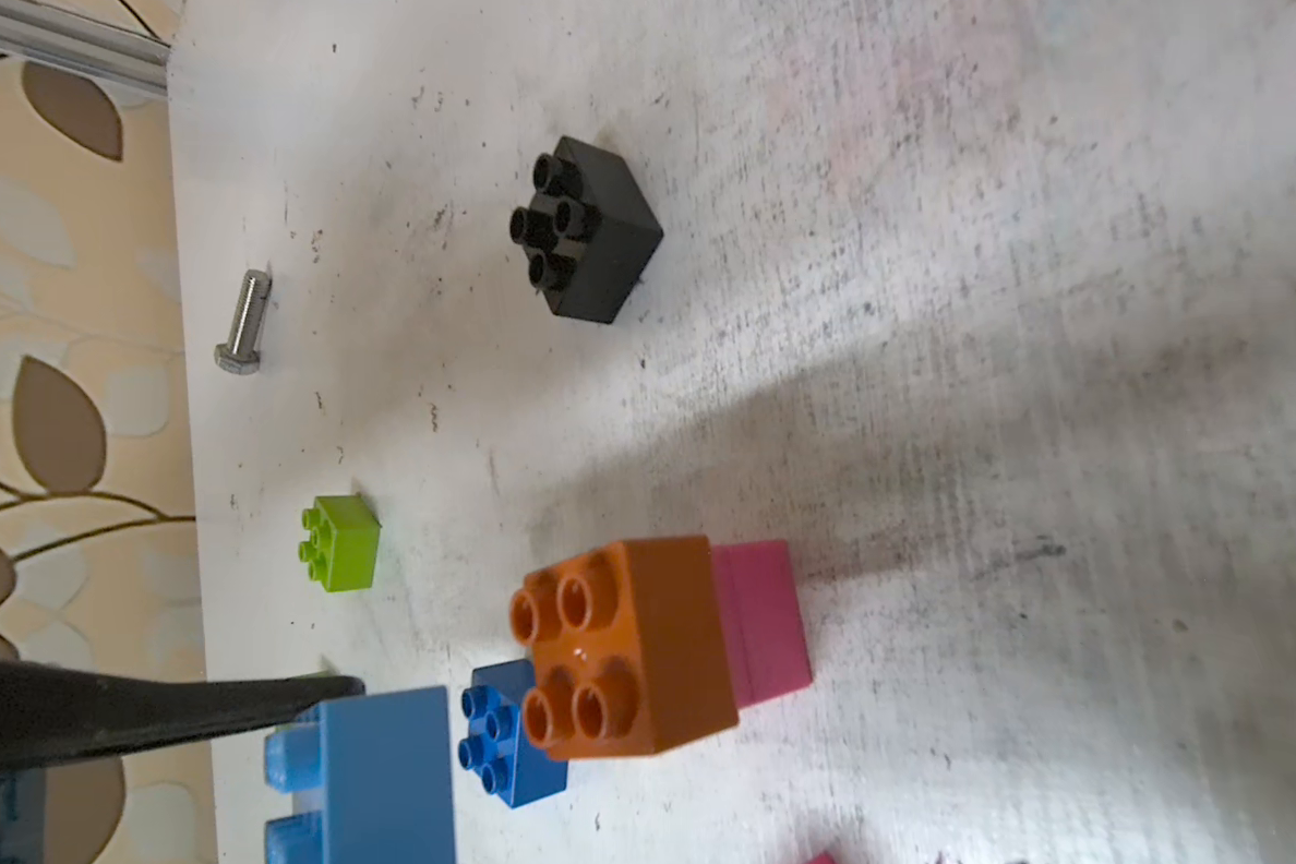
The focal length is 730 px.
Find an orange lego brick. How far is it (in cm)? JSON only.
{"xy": [614, 618], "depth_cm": 11.8}
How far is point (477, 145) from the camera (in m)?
0.264
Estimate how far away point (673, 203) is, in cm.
19.2
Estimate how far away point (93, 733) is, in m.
0.156
